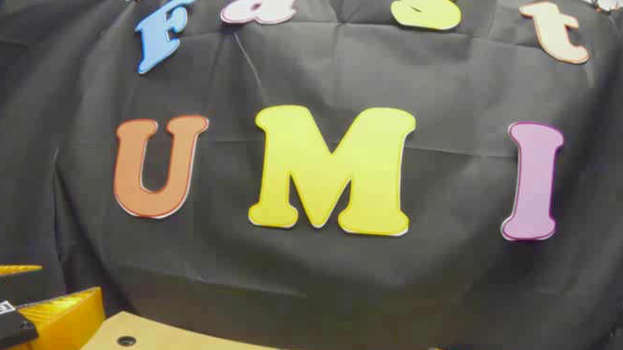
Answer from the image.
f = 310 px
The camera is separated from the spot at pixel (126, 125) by 76.6 centimeters.
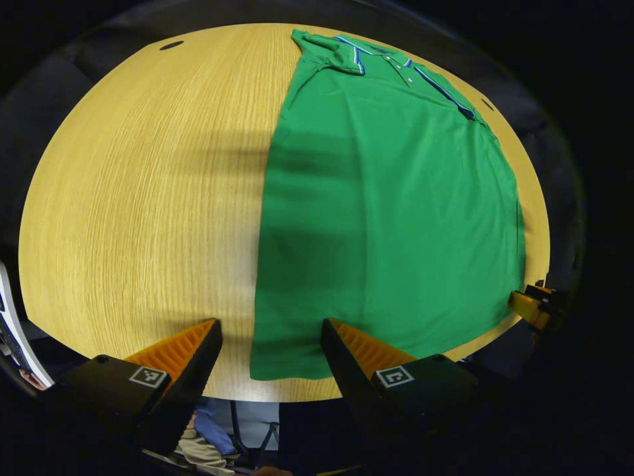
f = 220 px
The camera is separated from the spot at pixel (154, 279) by 11.9 centimeters.
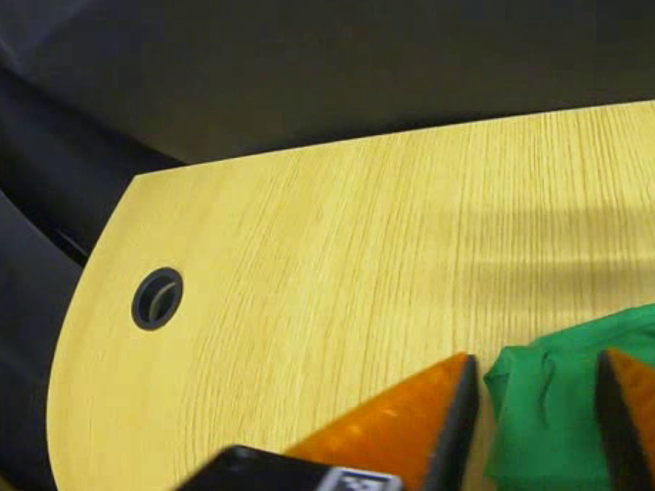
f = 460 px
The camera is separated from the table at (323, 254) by 26.5 centimeters.
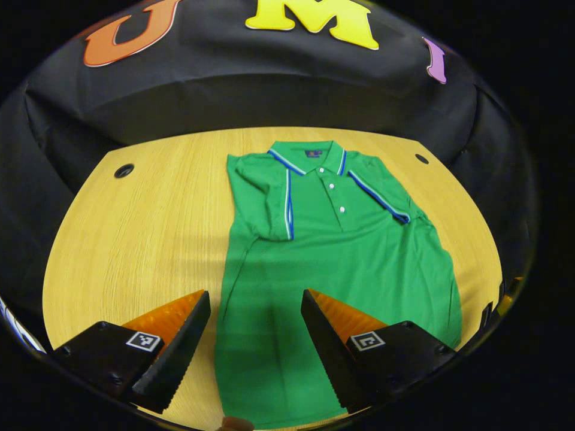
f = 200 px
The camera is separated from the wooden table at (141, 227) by 22.6 centimeters.
